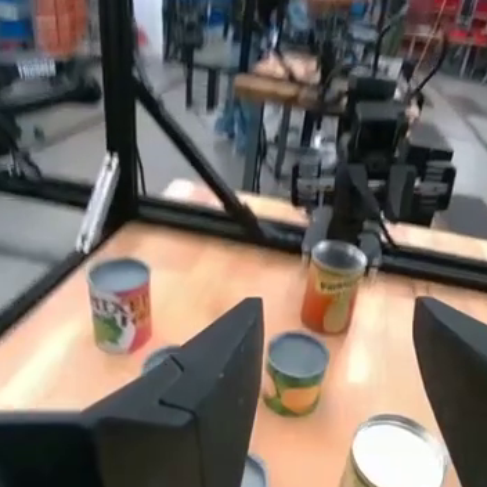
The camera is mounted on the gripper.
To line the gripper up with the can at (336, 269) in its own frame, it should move 2.8 centimetres right and 14.8 centimetres down.
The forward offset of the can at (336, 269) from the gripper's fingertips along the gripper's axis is 38.0 centimetres.
